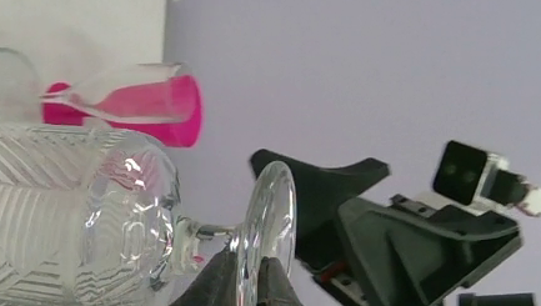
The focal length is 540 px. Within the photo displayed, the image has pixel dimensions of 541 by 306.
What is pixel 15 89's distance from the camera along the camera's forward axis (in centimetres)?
44.6

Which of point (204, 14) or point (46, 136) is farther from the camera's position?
point (204, 14)

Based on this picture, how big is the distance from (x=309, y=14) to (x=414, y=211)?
2.000ft

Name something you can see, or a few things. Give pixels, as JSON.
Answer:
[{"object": "wine glass", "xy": [23, 234]}]

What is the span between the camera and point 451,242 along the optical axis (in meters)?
0.297

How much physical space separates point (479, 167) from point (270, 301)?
31.0 centimetres

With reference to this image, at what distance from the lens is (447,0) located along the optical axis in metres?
0.863

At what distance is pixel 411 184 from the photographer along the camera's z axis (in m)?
0.842

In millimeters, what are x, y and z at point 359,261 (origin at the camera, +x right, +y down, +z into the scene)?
(45, 56, 274)

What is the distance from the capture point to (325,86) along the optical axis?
35.48 inches

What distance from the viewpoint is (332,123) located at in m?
0.889

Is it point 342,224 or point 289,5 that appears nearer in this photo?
point 342,224

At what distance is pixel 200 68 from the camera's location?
97.0 centimetres

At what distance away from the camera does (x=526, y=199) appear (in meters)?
0.367

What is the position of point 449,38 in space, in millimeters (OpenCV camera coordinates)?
(277, -176, 855)

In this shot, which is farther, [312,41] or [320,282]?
[312,41]

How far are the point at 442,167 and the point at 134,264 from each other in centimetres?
30.1

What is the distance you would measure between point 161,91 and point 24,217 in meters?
0.346
